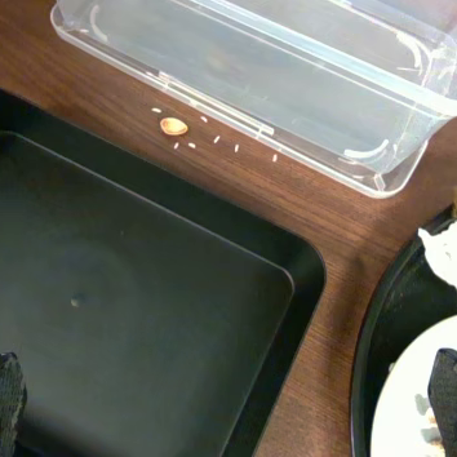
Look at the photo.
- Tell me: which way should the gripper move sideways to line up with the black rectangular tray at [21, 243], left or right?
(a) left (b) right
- (a) left
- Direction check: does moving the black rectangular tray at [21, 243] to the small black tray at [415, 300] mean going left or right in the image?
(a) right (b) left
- (a) right
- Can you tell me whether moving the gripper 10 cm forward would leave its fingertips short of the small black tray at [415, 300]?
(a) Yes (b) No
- (a) Yes
